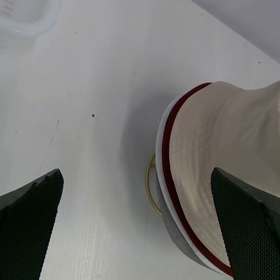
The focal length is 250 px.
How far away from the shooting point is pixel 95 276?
0.327m

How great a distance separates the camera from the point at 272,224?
3.18 inches

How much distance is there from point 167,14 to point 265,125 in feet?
1.261

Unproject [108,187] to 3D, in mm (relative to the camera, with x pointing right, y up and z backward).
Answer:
(-46, -70, -363)

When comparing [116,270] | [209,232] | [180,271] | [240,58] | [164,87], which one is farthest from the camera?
[240,58]

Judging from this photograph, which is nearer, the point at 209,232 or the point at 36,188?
the point at 36,188

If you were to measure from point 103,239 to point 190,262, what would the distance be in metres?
0.167

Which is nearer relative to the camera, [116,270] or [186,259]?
[116,270]

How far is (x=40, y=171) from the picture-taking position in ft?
1.041

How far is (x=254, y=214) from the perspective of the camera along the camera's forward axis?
92 millimetres

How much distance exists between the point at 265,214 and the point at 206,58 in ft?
1.731

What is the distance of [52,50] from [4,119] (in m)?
0.124

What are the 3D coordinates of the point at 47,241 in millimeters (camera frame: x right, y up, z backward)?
(-46, -51, -123)

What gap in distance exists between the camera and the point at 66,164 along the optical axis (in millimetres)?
336

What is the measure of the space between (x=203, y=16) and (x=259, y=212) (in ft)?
1.962

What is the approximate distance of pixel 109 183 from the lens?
0.365 metres

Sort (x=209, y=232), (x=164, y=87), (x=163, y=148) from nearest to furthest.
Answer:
(x=209, y=232) → (x=163, y=148) → (x=164, y=87)

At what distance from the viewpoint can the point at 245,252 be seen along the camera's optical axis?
0.100m

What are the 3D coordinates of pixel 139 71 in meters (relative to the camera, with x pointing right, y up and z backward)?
(-0.001, 0.120, -0.441)

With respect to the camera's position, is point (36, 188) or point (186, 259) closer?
point (36, 188)

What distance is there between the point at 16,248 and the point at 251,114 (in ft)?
0.744

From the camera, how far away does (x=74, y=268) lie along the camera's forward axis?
12.40 inches

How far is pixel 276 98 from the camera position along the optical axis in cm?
22.9
